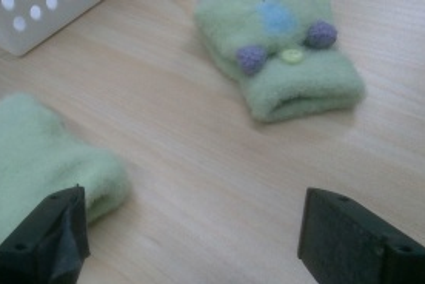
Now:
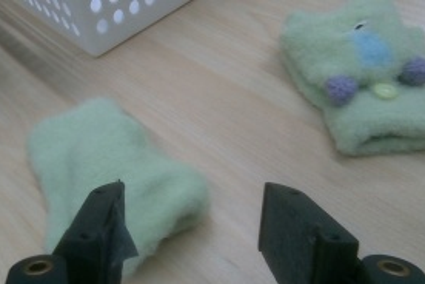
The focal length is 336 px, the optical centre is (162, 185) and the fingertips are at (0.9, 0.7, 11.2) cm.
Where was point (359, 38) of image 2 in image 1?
[264, 8]
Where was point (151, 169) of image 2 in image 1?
[63, 155]
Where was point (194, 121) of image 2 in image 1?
[117, 107]
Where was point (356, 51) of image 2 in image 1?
[261, 21]
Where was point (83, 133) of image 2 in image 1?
out of view
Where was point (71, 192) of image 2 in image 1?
out of view
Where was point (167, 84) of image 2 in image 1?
[90, 74]
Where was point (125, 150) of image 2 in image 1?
[36, 140]
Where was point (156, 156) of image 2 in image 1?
[71, 144]
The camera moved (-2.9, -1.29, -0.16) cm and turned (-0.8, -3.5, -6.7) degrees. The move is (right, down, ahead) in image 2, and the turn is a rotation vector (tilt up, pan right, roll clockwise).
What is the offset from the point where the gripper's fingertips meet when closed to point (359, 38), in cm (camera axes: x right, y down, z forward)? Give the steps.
Match in image 1: (264, 8)
Lens distortion: small
Without the rotation = (264, 8) rotated by (0.8, 3.5, 6.7) degrees = (309, 13)
Shift in x = 309 - 359 = -50 px
Pixels from centre = 309 - 162 = 147 px
Depth = (focal length * move right - pixels from centre * move ahead) / shift = (336 * (-2.9) - 147 * (-0.16)) / (-50) = (-974.4 - (-23.52)) / (-50) = -950.88 / (-50) = 19.0 cm
Right of the camera ~ 11.3 cm
Down from the camera ~ -8.4 cm
Offset = (right, down, depth) - fingertips = (11.3, -8.4, 19.0) - (0.9, 0.7, 11.2) = (10.4, -9.1, 7.8) cm
Between the fingers? no
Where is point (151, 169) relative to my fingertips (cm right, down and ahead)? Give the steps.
Match in image 1: (63, 155)
Lens distortion: small
Without the rotation = (63, 155) rotated by (0.8, 3.5, 6.7) degrees = (89, 141)
Shift in x = 89 - 151 = -62 px
Pixels from centre = 89 - 162 = -73 px
Depth = (focal length * move right - pixels from centre * move ahead) / shift = (336 * (-2.9) - (-73) * (-0.16)) / (-62) = (-974.4 - 11.68) / (-62) = -986.08 / (-62) = 15.9 cm
Right of the camera = (x - centre x) * depth / focal length = (151 - 162) * 15.9 / 336 = -0.5 cm
Down from the camera = (y - centre y) * depth / focal length = (169 - 185) * 15.9 / 336 = -0.8 cm
Offset = (right, down, depth) - fingertips = (-0.5, -0.8, 15.9) - (0.9, 0.7, 11.2) = (-1.4, -1.5, 4.7) cm
Between the fingers? no
